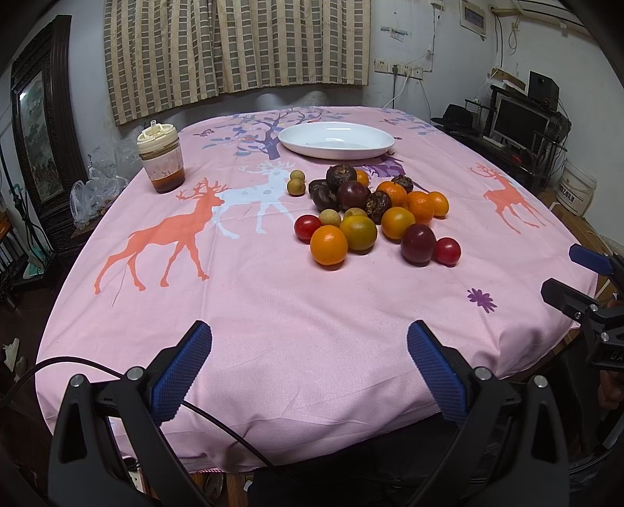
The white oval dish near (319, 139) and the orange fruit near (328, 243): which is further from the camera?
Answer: The white oval dish
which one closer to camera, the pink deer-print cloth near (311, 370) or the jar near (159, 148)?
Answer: The pink deer-print cloth
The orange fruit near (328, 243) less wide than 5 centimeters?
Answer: Yes
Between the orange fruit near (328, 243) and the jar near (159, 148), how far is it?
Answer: 13.4 inches
